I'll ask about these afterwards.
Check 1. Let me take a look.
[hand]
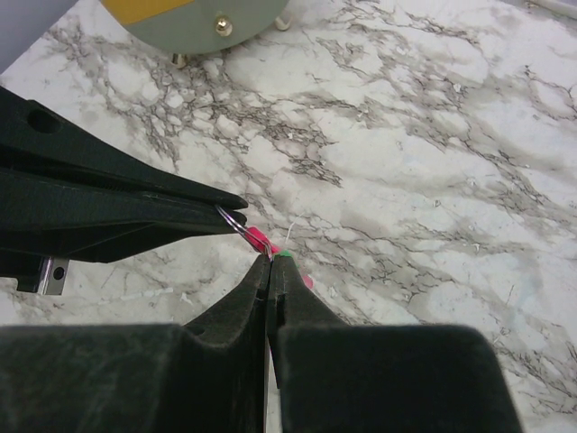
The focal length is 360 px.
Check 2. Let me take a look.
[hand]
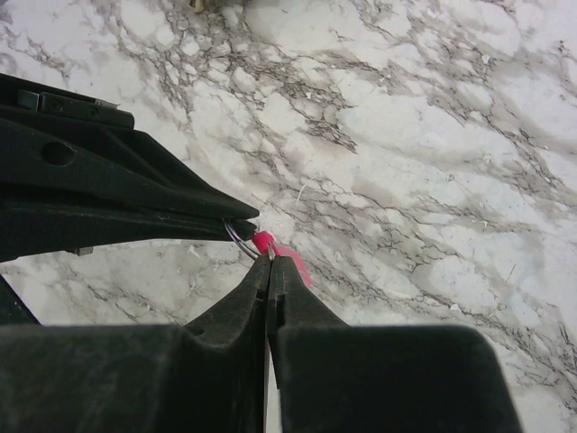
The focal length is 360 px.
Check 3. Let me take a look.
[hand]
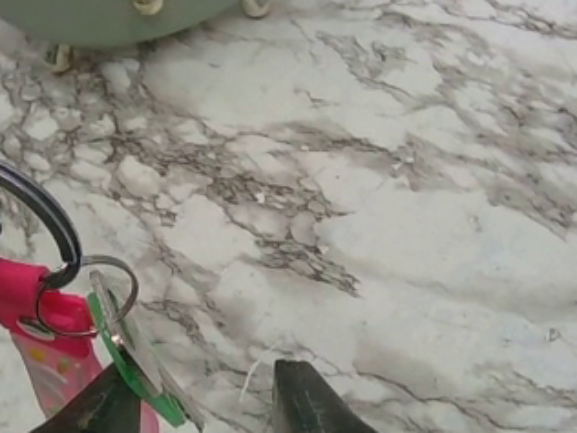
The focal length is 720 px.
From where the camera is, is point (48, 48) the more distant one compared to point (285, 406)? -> Yes
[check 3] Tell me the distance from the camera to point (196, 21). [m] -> 0.52
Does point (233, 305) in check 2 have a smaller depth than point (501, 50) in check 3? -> Yes
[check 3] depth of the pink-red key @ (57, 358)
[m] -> 0.13
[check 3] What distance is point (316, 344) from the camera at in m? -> 0.39
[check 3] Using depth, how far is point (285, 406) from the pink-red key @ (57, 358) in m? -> 0.04
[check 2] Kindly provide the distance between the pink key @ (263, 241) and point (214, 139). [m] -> 0.28
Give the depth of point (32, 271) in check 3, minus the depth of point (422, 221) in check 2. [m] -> -0.25
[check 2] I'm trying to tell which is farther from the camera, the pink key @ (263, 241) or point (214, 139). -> point (214, 139)
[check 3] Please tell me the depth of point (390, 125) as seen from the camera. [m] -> 0.48
